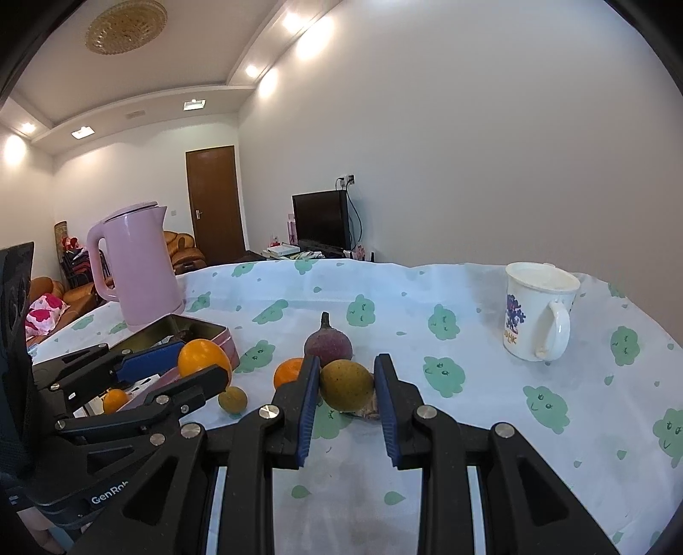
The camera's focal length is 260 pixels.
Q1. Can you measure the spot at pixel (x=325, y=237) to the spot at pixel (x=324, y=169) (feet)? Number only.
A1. 2.0

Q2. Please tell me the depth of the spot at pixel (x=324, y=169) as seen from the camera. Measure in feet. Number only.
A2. 6.6

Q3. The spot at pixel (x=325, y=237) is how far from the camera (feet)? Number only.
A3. 6.7

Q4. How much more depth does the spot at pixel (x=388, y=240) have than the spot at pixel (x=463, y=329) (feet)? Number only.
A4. 4.5

